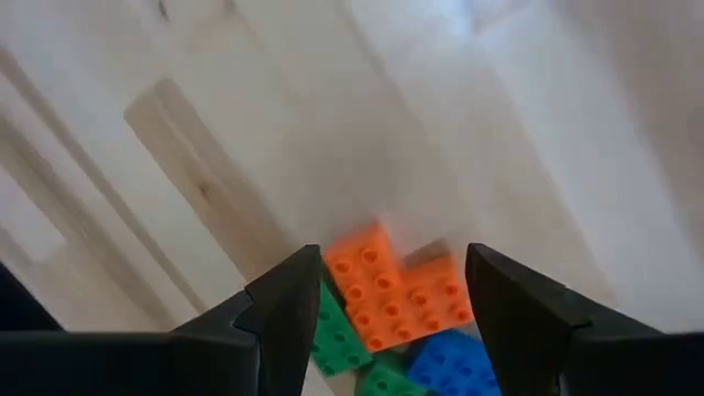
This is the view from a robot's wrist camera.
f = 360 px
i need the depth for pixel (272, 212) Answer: 20.2 cm.
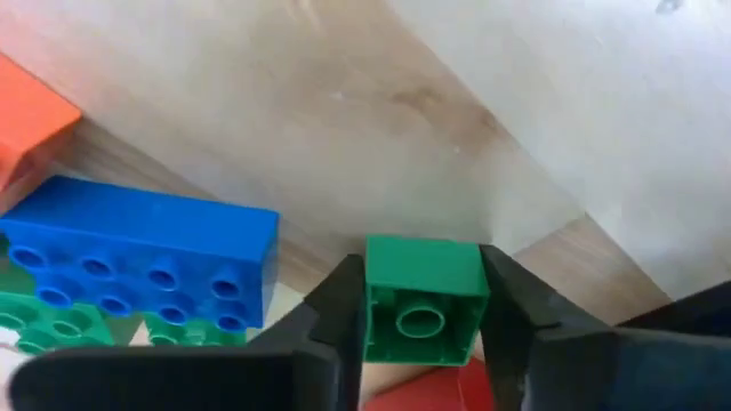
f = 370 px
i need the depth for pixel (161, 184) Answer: 10.3 cm.
